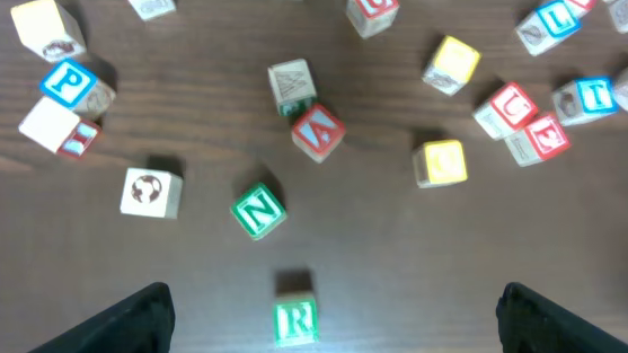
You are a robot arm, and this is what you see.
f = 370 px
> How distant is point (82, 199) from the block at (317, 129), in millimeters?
187mm
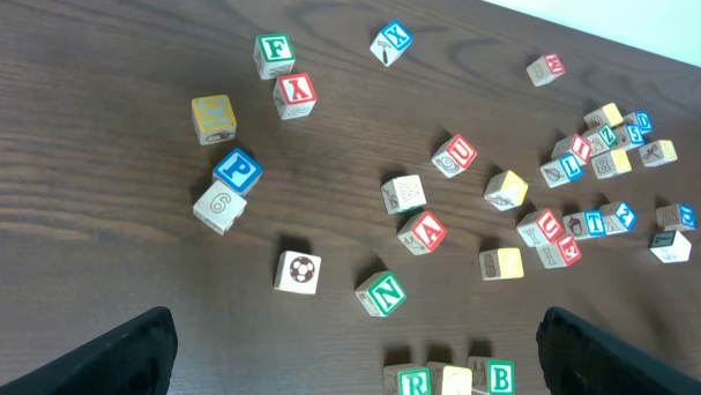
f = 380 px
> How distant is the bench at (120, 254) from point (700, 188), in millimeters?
802mm
